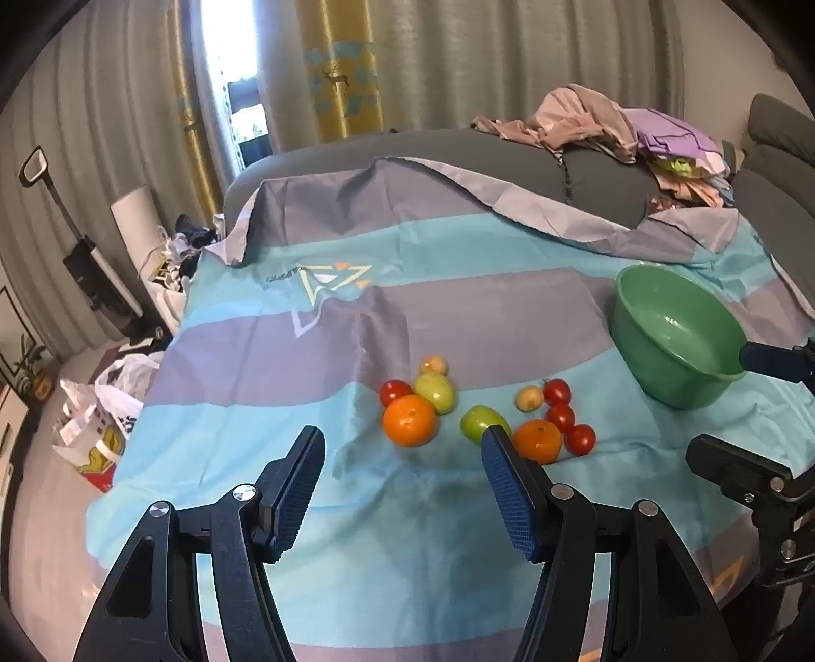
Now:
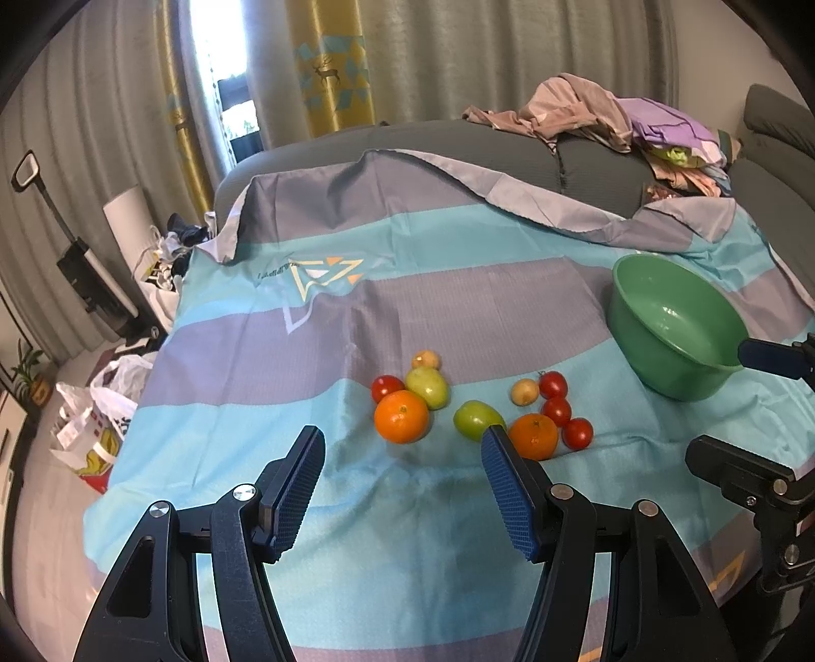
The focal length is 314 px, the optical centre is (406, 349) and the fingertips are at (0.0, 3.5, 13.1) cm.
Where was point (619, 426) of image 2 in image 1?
[621, 433]
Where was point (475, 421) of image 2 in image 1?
[481, 425]
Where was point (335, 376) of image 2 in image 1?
[345, 379]
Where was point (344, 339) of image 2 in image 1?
[353, 344]
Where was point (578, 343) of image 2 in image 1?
[583, 352]
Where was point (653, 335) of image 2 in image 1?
[655, 345]
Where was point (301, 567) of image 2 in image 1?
[309, 565]
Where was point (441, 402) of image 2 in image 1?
[448, 406]
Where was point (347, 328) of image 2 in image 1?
[356, 332]
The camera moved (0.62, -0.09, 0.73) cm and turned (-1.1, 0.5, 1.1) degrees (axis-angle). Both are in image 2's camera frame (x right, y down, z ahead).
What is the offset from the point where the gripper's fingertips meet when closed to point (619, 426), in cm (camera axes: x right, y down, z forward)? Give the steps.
Match in image 1: (621, 433)
Lens distortion: too large to triangulate
Depth by eye ≈ 22.6 cm
Right of the camera ≈ 18.9 cm
Down from the camera ≈ 6.9 cm
From the fingertips = (right, down, depth) − fingertips = (18.9, 6.9, 22.6) − (0.0, 3.5, 13.1) = (18.9, 3.4, 9.5) cm
If I closed now, would that point be between the fingertips? no
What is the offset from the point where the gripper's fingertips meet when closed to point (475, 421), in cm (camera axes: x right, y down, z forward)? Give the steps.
Match in image 1: (481, 425)
Lens distortion: small
Without the rotation = (481, 425) rotated by (1.1, -0.5, -1.1) degrees = (479, 417)
Parallax in x = 479 − 475 = 4 px, too small to triangulate
Depth by eye ≈ 24.7 cm
Right of the camera ≈ 5.7 cm
Down from the camera ≈ 5.9 cm
From the fingertips = (right, down, depth) − fingertips = (5.7, 5.9, 24.7) − (0.0, 3.5, 13.1) = (5.7, 2.4, 11.6) cm
If I closed now, would that point be between the fingertips? no
